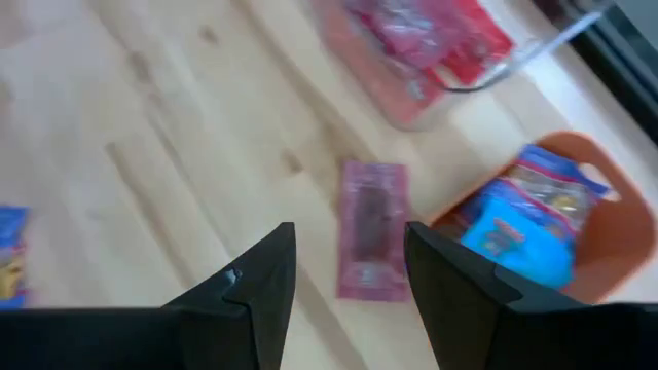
side shift to align with the orange bin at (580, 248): 7in right
distance from fingertips to the pink sweet: 7in
the orange bin depth (from camera): 10in
